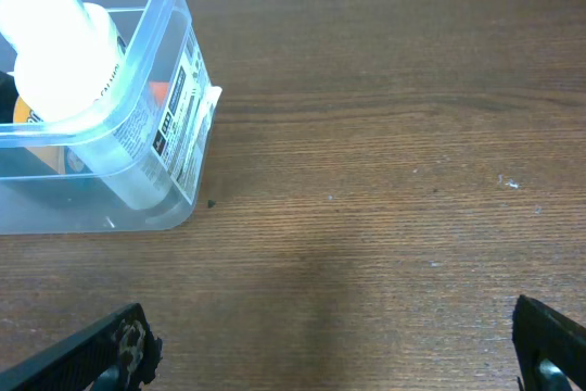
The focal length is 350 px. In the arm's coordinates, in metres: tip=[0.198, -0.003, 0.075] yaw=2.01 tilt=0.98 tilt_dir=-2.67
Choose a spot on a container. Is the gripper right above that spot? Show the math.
Container: pixel (42, 193)
Going straight down, the gripper lands at: (325, 360)
Gap right in the image ≈ -0.139 m
Gap up in the image ≈ 0.071 m
Image right, in the arm's axes = (cos(yaw), sin(yaw)) = (cos(2.01), sin(2.01)) = (-0.425, 0.905)
Image up, in the arm's axes = (-sin(yaw), cos(yaw)) = (-0.905, -0.425)
Move = gap right · image right + gap up · image up = -0.139 · (-0.425, 0.905) + 0.071 · (-0.905, -0.425) = (-0.005, -0.156) m
Goal = tip + move = (0.198, -0.003) + (-0.005, -0.156) = (0.193, -0.159) m
Distance to move = √((-0.005)² + (-0.156)²) = 0.156 m
Lined up (within 0.02 m)? 0.156 ≥ 0.02, so no
